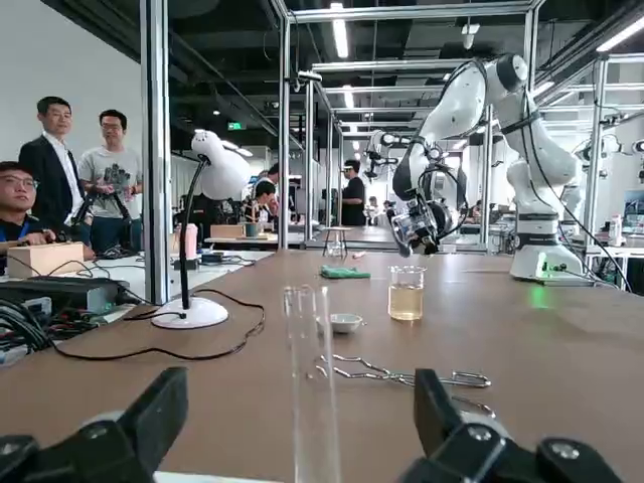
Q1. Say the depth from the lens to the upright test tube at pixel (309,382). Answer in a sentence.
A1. The camera sees the upright test tube at pixel (309,382) at a depth of 41.8 centimetres.

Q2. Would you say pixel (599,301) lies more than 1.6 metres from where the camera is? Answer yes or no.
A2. no

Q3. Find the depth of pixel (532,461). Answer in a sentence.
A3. The camera sees pixel (532,461) at a depth of 9.3 centimetres.

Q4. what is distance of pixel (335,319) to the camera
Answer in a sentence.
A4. The distance from the camera to pixel (335,319) is 69.8 centimetres.

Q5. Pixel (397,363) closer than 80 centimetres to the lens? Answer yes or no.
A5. yes

